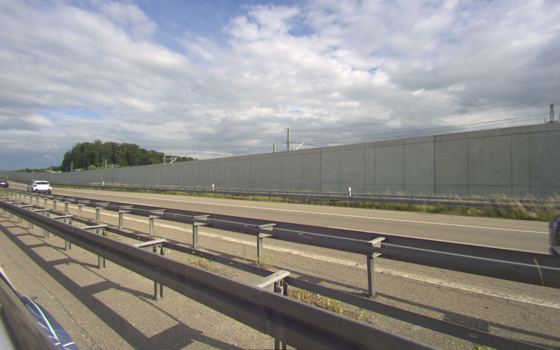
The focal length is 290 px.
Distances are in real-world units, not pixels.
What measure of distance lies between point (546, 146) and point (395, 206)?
9.62m

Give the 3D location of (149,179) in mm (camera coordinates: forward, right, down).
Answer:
(49693, -21502, 869)

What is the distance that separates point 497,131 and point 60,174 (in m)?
89.0

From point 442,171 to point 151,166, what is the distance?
43.5m

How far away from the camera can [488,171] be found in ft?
64.6

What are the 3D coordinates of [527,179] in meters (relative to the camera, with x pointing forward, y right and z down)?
(18.36, 15.90, 0.32)

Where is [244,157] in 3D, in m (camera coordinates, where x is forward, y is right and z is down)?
(35.65, -3.82, -2.01)

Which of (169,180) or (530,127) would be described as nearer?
(530,127)

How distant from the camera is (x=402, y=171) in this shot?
23.4m

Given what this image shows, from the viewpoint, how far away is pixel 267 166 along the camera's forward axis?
33.2 m

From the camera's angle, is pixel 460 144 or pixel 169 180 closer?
pixel 460 144

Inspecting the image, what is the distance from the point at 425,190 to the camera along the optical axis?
73.0 ft

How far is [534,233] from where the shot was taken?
9.00 m

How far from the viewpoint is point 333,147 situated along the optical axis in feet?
90.6

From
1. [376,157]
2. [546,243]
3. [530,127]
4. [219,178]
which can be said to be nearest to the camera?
[546,243]

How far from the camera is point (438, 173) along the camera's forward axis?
21.7 m

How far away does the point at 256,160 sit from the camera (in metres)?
34.3

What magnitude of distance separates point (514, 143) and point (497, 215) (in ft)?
23.7

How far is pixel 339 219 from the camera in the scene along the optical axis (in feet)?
39.9

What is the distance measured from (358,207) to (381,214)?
595 cm

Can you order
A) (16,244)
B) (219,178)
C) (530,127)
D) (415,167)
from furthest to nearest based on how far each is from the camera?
(219,178)
(415,167)
(530,127)
(16,244)

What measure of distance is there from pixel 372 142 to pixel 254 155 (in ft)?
47.7

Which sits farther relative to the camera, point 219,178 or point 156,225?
point 219,178
